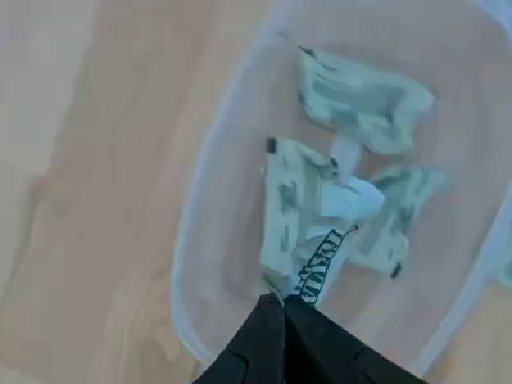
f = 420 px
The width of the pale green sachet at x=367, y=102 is 2.8 cm.
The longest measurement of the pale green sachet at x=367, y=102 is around 5.0 cm.
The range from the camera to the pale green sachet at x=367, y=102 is 17.0 cm.
